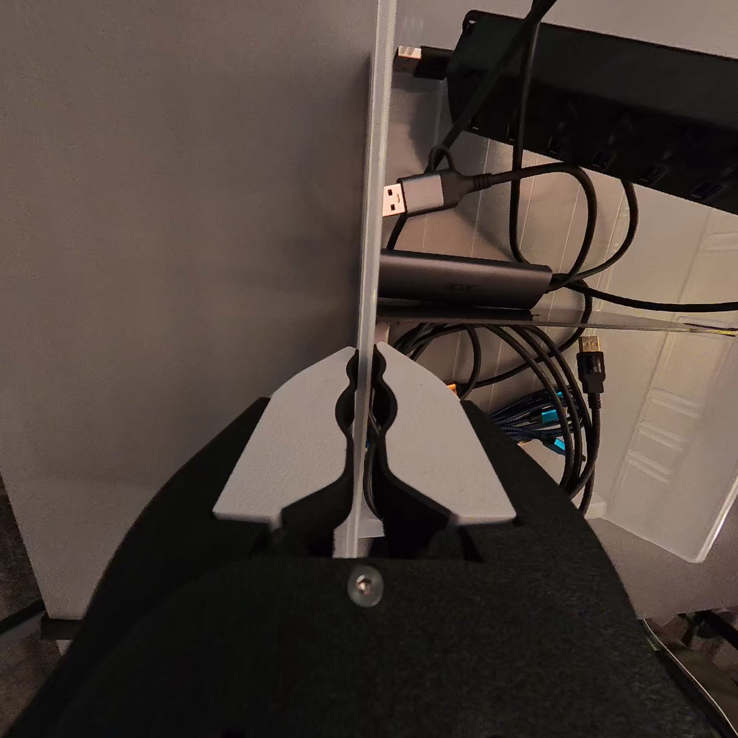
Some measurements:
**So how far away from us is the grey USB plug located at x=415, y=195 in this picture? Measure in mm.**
Roughly 143 mm

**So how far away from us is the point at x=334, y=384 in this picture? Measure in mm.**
Roughly 101 mm

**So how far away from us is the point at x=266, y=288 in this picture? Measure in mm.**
Roughly 195 mm

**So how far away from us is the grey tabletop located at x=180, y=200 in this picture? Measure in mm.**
Roughly 173 mm

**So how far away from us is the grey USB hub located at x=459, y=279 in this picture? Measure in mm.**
Roughly 161 mm

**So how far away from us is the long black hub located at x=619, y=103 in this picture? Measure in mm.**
Roughly 120 mm

